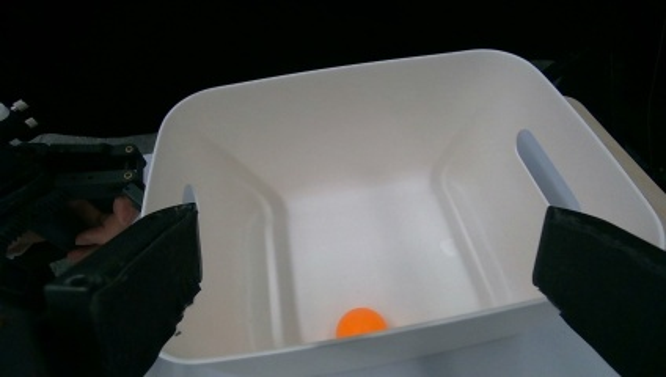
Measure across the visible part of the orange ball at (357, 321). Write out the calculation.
Physical size ~ 3.9 cm
Edge pixels: (336, 325), (382, 317)
Apparent size = sqrt((382 - 336)**2 + (325 - 317)**2) = 47 px
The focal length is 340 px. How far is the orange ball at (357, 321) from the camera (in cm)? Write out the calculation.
Depth = focal length * physical size / apparent size = 340 * 3.9 / 47 = 28.2 cm
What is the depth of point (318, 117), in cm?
27.6
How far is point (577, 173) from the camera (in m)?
0.220
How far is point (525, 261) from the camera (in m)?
0.277
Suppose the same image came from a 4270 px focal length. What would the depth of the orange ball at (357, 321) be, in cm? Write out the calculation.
Depth = focal length * physical size / apparent size = 4270 * 3.9 / 47 = 354.3 cm
